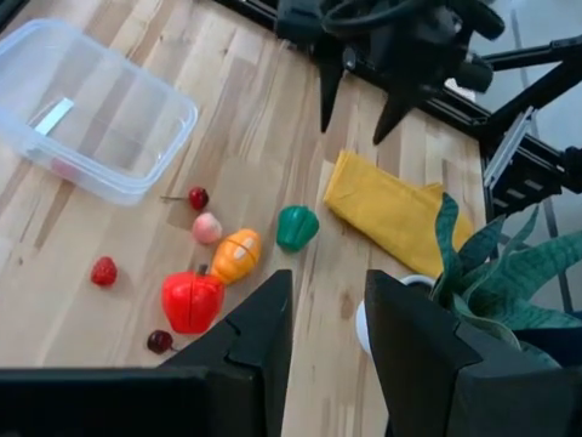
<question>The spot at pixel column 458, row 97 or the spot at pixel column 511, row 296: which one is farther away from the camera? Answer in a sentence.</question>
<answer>The spot at pixel column 458, row 97, it's more distant.</answer>
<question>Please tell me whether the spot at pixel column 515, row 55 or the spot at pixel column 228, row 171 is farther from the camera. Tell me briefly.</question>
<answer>Probably the spot at pixel column 515, row 55.</answer>
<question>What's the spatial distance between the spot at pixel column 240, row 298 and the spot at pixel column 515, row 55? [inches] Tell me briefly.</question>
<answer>Looks like 21.7 inches.</answer>
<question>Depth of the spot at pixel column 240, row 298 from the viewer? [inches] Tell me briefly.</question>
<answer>16.9 inches, roughly.</answer>
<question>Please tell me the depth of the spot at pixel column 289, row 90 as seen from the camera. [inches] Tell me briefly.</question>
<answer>23.3 inches or so.</answer>
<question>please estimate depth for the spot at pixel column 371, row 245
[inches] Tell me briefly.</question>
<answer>About 21.0 inches from the camera.</answer>
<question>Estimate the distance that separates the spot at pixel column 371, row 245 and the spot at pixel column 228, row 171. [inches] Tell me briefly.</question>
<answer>Estimated: 8.4 inches.</answer>
